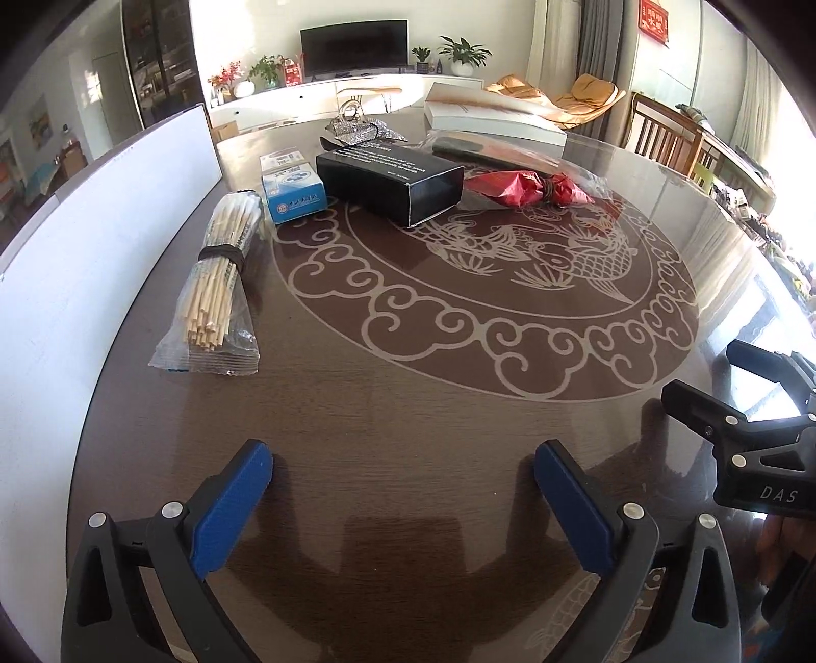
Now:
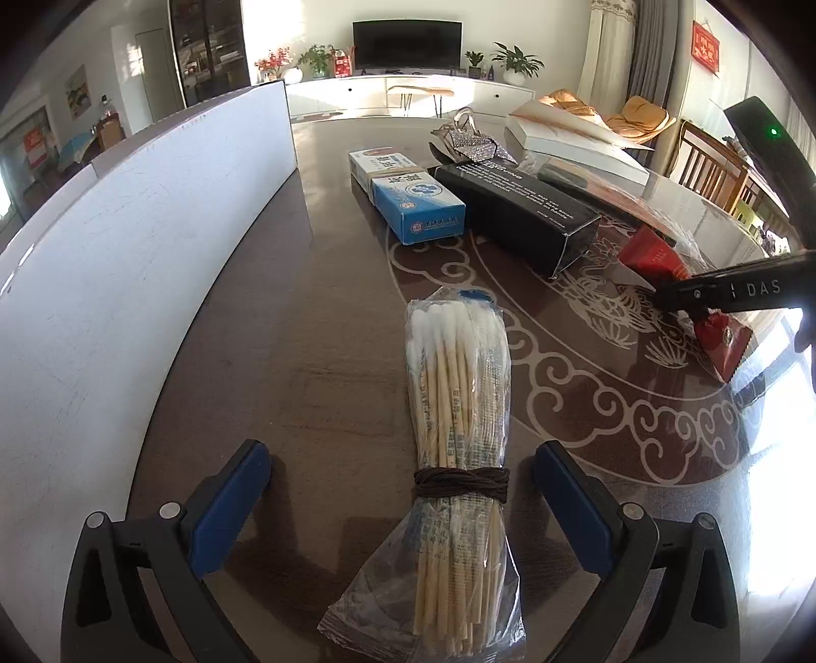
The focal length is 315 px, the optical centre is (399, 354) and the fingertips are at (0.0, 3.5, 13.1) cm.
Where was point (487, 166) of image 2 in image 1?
[362, 146]
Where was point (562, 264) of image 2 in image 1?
[418, 213]
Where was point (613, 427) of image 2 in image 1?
[458, 342]
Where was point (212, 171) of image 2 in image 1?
[145, 188]
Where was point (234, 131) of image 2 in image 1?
[162, 155]
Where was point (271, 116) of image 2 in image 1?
[193, 137]
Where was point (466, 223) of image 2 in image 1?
[334, 197]
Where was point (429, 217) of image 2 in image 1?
[291, 198]
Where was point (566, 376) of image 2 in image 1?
[407, 302]
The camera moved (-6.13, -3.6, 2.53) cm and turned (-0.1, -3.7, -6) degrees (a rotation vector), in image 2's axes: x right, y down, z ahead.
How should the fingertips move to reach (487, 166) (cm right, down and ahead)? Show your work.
Same point in image 1: (362, 146)
Lens distortion: too large to triangulate
Depth ≈ 19.1 cm
Right of the camera ≈ 6.3 cm
Down from the camera ≈ -13.5 cm
Offset = (right, down, depth) - fingertips = (6.3, -13.5, 19.1) - (0.0, 3.5, 13.1) = (6.3, -17.0, 6.0) cm
Would closing now pinch that exact spot? no
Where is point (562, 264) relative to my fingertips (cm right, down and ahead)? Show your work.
Same point in image 1: (418, 213)
Lens distortion: too large to triangulate
Depth ≈ 16.3 cm
Right of the camera ≈ 9.6 cm
Down from the camera ≈ -5.3 cm
Offset = (right, down, depth) - fingertips = (9.6, -5.3, 16.3) - (0.0, 3.5, 13.1) = (9.6, -8.8, 3.2) cm
Would closing now pinch that exact spot? no
